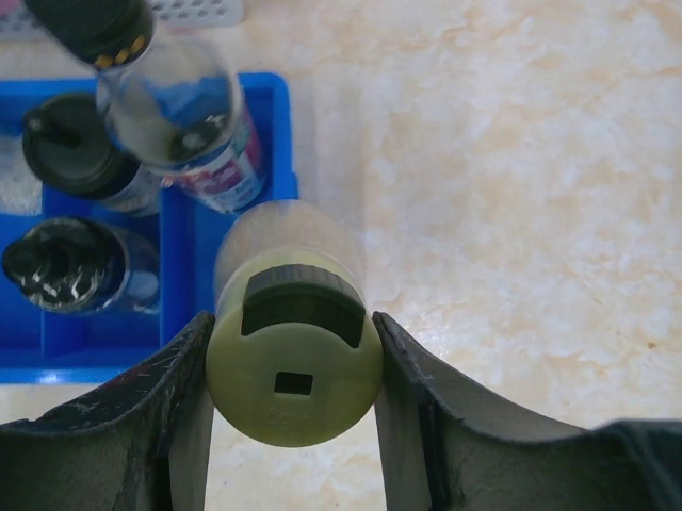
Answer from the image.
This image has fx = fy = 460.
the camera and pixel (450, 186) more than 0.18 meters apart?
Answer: yes
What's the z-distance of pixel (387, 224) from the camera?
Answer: 38 centimeters
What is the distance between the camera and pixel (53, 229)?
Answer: 25 centimeters
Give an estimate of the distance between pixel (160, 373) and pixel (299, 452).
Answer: 31 centimeters
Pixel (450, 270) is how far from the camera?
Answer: 38 centimeters
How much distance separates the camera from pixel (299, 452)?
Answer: 37 centimeters
